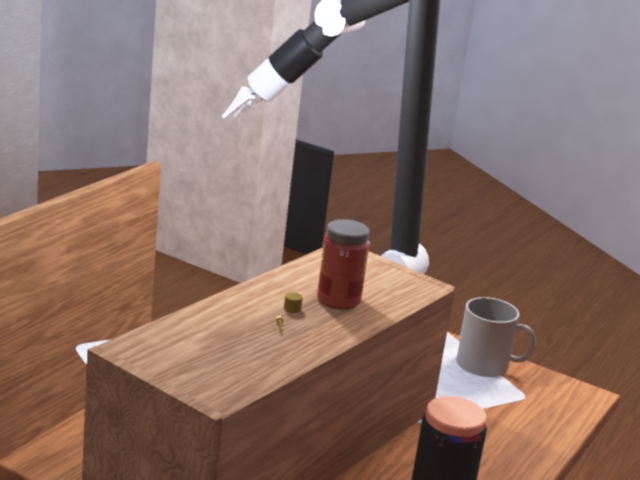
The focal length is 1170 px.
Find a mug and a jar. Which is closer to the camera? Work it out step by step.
Mug: at (490, 337), depth ≈ 191.6 cm
Jar: at (450, 440), depth ≈ 153.7 cm
Compare the depths: 153.7 < 191.6
Closer to the camera: jar
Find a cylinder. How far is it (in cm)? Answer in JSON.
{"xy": [293, 302], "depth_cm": 160.7}
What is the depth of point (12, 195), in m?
3.959
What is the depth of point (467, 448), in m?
1.543
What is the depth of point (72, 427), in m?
1.675
